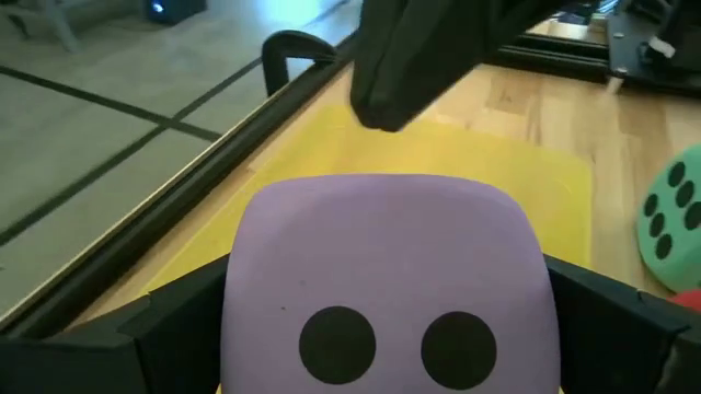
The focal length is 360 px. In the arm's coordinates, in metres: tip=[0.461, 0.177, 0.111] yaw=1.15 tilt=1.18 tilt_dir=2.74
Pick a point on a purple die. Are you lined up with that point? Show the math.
Purple die: pixel (383, 263)
Going straight down, the gripper lands at: (385, 262)
Gap right in the picture ≈ -0.002 m
Gap up in the picture ≈ -0.020 m
Picture right, in the arm's axes = (cos(yaw), sin(yaw)) = (cos(1.15), sin(1.15)) = (0.408, 0.913)
Picture up, in the arm's axes = (-sin(yaw), cos(yaw)) = (-0.913, 0.408)
Move = gap right × picture right + gap up × picture up = -0.002 × (0.408, 0.913) + (-0.020) × (-0.913, 0.408) = (0.017, -0.010) m
Goal = tip + move = (0.461, 0.177) + (0.017, -0.010) = (0.478, 0.167) m
Length of the move = √(0.017² + (-0.010)²) = 0.01972 m
Lined up (within 0.02 m)? 0.01972 < 0.02, so yes
